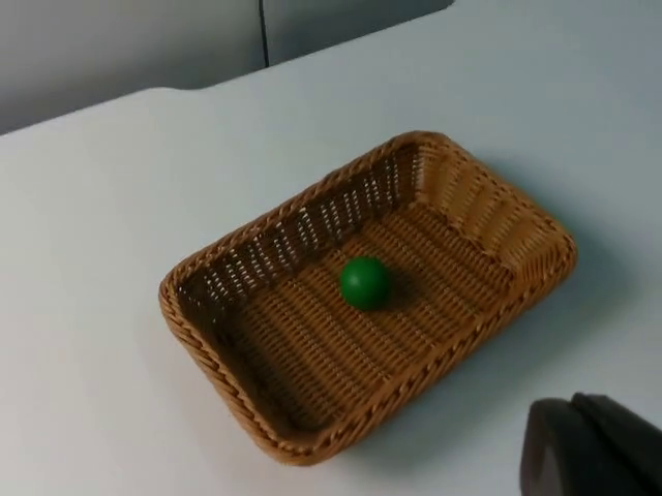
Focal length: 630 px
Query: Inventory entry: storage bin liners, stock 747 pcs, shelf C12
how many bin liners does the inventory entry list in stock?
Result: The entry lists 747 pcs in stock.
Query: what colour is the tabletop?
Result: pale grey-white
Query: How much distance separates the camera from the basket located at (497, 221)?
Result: 561 mm
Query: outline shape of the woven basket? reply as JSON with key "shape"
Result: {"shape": "rectangle with rounded corners"}
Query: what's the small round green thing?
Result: It looks like a green ball.
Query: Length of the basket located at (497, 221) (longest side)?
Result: 295 mm
